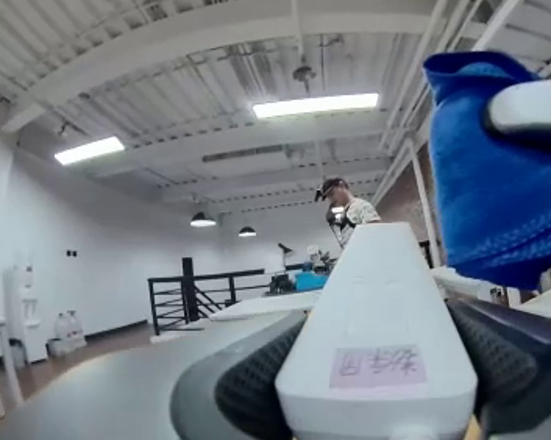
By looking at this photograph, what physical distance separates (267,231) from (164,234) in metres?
2.012

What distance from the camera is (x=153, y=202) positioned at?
15.334ft

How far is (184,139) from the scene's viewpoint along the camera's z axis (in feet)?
10.939

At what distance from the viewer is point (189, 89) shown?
2.492m

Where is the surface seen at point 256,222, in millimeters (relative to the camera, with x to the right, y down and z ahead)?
(-365, 46, 4788)

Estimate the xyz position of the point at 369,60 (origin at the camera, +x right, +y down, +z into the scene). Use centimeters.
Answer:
(83.1, -163.1, 193.2)

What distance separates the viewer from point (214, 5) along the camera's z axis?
1.492 m

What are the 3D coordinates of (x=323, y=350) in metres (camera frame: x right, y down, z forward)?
(0.014, 0.047, 0.079)

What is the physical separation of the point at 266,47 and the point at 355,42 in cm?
83.1

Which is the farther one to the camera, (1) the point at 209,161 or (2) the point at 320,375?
(1) the point at 209,161

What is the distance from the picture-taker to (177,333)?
3.270 meters

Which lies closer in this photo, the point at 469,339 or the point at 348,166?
the point at 469,339

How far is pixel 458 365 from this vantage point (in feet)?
0.169

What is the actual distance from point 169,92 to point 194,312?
2965mm

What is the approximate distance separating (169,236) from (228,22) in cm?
419.5

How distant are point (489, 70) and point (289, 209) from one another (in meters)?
4.621

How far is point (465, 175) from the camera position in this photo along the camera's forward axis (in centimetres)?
6.8

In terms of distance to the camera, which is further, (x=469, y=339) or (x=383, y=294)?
(x=383, y=294)

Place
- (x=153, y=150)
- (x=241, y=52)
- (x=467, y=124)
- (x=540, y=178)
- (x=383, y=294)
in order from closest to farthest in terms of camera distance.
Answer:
(x=540, y=178), (x=467, y=124), (x=383, y=294), (x=241, y=52), (x=153, y=150)

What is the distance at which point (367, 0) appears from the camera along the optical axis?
1220mm

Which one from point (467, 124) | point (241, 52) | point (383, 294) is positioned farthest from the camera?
point (241, 52)

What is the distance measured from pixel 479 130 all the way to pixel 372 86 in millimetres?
2882

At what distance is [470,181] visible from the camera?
0.220 ft
